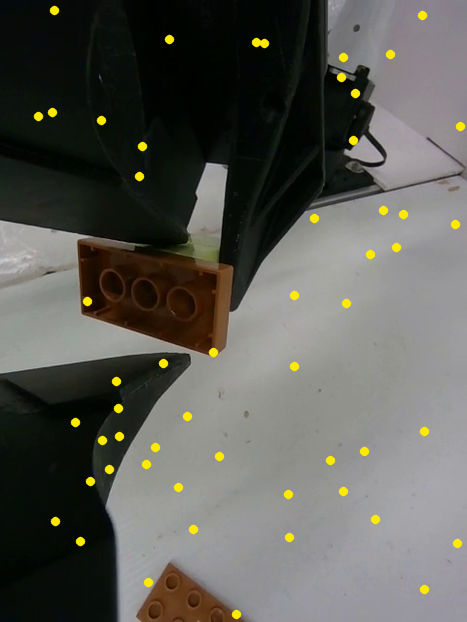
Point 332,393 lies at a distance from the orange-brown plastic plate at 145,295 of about 23.9 cm.
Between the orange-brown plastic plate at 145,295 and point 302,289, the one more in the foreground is the orange-brown plastic plate at 145,295.
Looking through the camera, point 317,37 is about 12.3 cm away.
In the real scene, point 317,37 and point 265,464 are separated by 26.2 cm, point to point.
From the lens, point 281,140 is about 16.5 cm away.
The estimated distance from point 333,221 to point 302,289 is 13.5 cm.
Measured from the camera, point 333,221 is 49.0 cm away.
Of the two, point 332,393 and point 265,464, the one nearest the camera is point 265,464.
